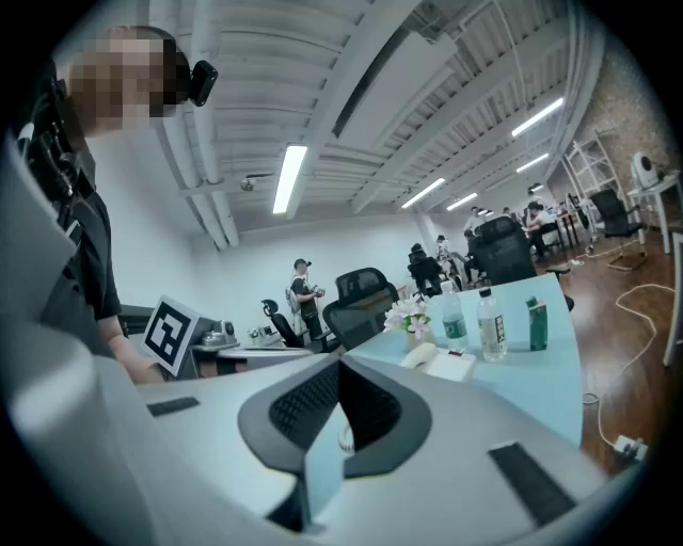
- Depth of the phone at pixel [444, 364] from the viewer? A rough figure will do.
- 0.3 m
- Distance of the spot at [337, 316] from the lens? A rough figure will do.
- 0.8 m
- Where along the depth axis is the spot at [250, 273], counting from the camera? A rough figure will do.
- 2.7 m
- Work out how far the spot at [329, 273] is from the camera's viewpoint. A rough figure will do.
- 3.2 m
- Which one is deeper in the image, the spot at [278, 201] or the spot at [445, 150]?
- the spot at [445, 150]
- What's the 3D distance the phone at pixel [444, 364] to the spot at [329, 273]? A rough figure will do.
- 3.0 m
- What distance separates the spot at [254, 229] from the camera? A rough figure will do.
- 2.8 m
